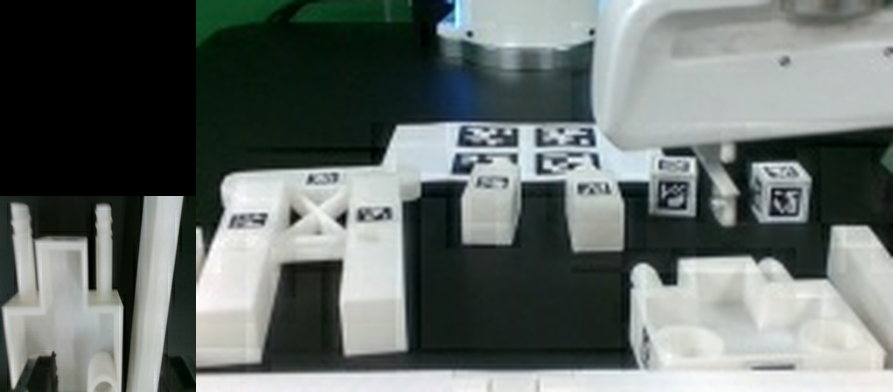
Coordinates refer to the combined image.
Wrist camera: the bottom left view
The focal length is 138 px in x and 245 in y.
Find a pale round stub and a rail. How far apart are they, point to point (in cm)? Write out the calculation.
Pale round stub: at (103, 375), depth ≈ 13.5 cm
Rail: at (157, 283), depth ≈ 11.7 cm
Offset across the image ≈ 6.7 cm
Depth offset = 13.5 - 11.7 = 1.8 cm
Total distance = √(offset across the image² + depth offset²) = √(6.7² + 1.8²) = 6.9 cm
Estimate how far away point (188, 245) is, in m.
0.144
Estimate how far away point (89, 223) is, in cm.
13.5
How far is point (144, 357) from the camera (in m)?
0.129
